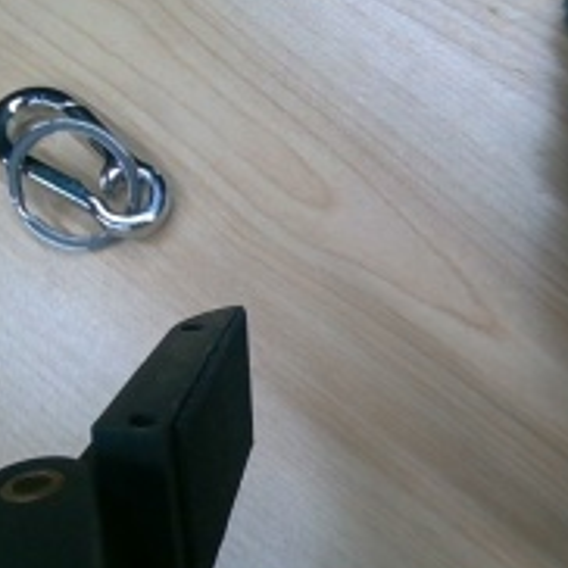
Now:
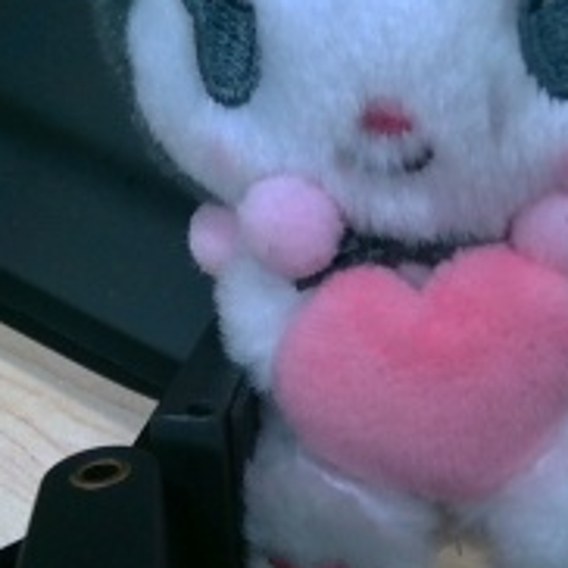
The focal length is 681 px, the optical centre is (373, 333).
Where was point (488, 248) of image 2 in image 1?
moved
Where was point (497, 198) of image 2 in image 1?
moved
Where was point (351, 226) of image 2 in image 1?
moved
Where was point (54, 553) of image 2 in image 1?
on the gripper
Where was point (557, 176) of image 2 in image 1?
moved
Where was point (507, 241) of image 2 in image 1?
moved
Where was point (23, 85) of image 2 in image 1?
out of view
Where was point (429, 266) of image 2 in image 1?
moved
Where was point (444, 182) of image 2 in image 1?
moved
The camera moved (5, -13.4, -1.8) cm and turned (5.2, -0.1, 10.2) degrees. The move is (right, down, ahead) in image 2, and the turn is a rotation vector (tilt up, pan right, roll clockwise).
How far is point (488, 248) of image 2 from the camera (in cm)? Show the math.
Match in image 1: it moved, so can't triangulate
Estimated depth ≈ 6.8 cm
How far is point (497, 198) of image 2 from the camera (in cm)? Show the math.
Match in image 1: it moved, so can't triangulate
Estimated depth ≈ 6.5 cm
